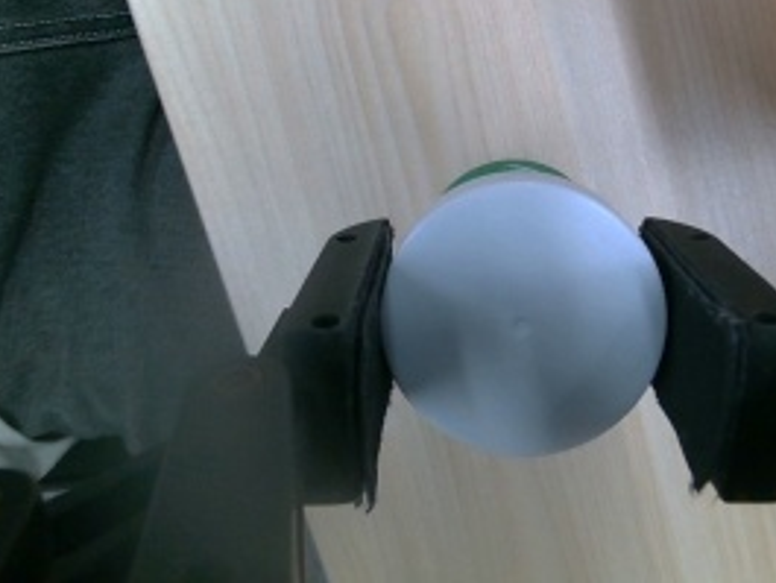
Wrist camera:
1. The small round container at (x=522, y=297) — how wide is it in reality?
1.5in.
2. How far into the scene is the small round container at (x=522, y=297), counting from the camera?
3.3in.
